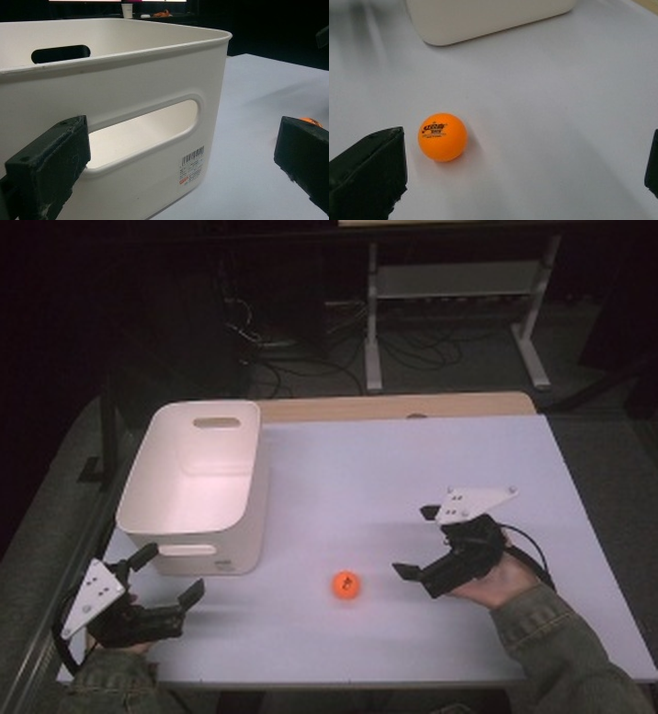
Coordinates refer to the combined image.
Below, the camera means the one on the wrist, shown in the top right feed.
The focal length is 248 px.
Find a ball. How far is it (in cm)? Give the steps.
Pixel: (443, 136)
Edges: (418, 137), (467, 137)
Span in pixels = 467 - 418 = 49 px
True span: about 3.8 cm
Distance = focal length * true span / span in pixels = 248 * 3.8 / 49 = 19.2 cm
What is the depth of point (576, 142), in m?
0.23
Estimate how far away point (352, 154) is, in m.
0.07
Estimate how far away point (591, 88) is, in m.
0.28
